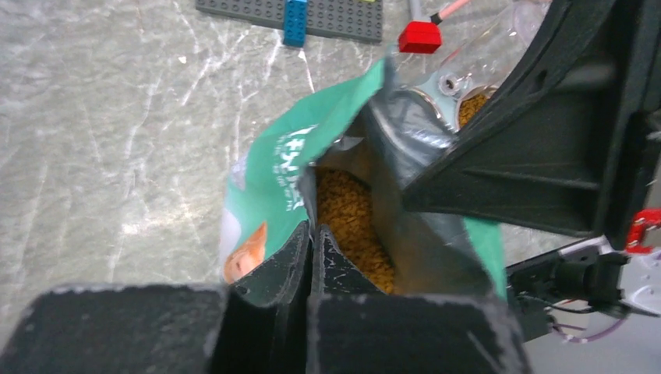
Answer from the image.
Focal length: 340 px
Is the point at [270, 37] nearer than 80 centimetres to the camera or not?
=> Yes.
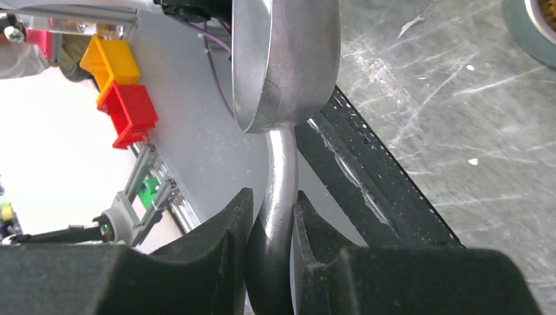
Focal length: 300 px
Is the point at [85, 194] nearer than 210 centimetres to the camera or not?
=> Yes.
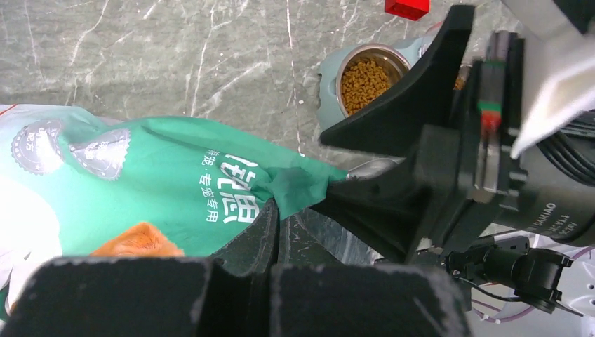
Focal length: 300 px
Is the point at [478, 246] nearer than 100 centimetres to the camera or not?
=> Yes.
